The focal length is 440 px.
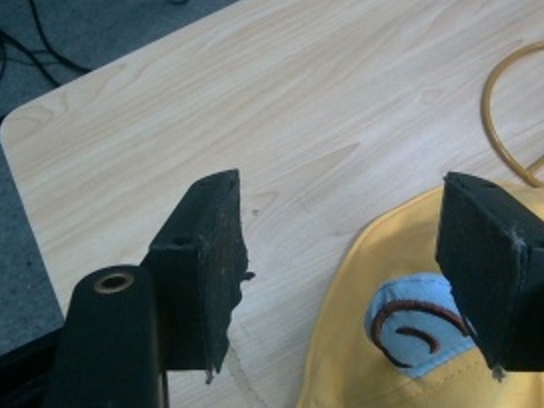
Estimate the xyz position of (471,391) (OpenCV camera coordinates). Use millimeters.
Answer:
(73, 69, 156)

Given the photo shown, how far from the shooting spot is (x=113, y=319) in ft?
0.211

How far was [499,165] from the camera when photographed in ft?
0.994

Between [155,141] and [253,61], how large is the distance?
0.359 ft

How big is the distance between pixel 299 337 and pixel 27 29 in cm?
144.8

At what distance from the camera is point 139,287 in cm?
7.1

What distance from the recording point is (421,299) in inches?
5.63

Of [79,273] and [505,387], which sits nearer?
[505,387]

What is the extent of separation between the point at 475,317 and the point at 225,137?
28.1cm

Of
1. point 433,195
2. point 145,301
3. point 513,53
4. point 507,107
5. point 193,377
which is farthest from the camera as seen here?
point 513,53

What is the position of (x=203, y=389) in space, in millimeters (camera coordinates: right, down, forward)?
(-41, 111, 265)

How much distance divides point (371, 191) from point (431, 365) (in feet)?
0.540

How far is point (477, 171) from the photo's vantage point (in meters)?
0.303

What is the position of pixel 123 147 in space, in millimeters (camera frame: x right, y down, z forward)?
(-118, -45, 352)

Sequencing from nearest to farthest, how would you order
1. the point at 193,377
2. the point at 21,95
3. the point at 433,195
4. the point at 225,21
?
the point at 193,377
the point at 433,195
the point at 225,21
the point at 21,95

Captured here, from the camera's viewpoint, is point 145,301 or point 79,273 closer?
point 145,301

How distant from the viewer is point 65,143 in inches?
14.20

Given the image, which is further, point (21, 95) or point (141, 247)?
point (21, 95)

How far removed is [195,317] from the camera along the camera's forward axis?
0.253ft

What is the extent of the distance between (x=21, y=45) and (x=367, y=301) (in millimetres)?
1425

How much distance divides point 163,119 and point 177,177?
0.191 feet

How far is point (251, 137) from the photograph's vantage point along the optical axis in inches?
13.44

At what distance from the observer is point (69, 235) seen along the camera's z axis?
323mm
